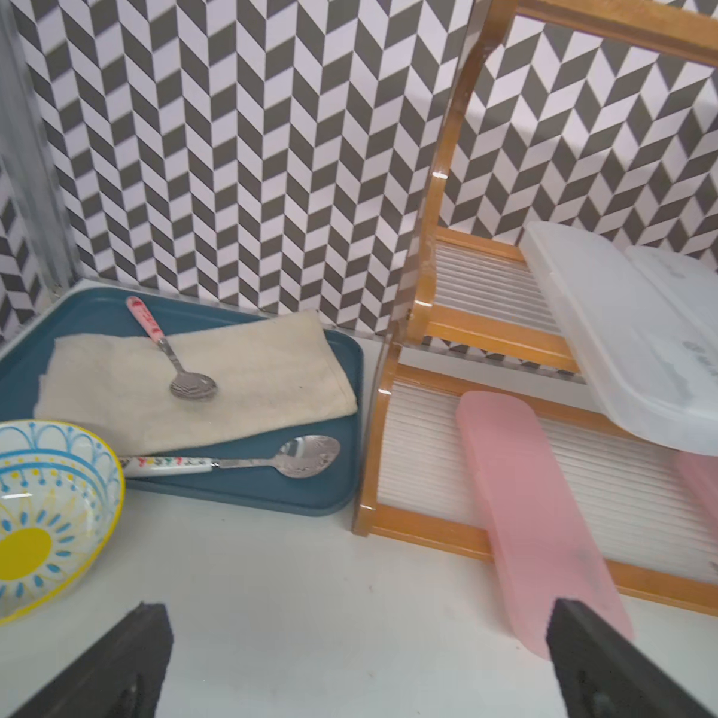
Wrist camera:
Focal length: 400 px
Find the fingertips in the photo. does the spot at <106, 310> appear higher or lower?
higher
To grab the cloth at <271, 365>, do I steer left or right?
left
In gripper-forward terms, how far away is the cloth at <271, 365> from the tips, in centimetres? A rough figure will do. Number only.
29
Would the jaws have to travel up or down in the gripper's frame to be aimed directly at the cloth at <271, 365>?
down
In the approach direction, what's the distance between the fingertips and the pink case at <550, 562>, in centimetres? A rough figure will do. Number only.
15
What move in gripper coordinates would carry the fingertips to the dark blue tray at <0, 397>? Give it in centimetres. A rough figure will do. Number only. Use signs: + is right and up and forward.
[-31, -9, 26]
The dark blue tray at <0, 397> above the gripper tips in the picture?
yes
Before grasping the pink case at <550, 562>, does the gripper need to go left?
no
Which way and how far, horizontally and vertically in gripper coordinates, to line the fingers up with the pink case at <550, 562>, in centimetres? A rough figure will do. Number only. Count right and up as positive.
[16, -16]
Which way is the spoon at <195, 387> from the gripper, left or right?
left
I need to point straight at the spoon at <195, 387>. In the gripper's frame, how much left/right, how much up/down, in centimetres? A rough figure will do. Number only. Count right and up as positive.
[-13, -8]
